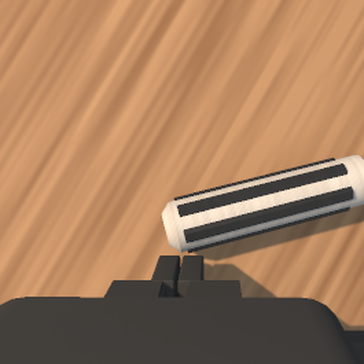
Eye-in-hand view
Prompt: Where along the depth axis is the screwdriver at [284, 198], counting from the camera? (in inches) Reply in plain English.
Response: It's 5.2in away.

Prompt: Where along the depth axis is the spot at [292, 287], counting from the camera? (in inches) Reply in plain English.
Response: It's 5.8in away.

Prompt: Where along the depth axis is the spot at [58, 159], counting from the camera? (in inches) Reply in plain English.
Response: It's 5.7in away.

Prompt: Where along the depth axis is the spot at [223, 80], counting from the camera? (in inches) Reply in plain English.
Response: It's 5.9in away.

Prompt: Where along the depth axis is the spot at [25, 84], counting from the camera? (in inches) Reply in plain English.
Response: It's 5.8in away.

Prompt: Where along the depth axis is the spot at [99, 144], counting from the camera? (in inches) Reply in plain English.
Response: It's 5.8in away.

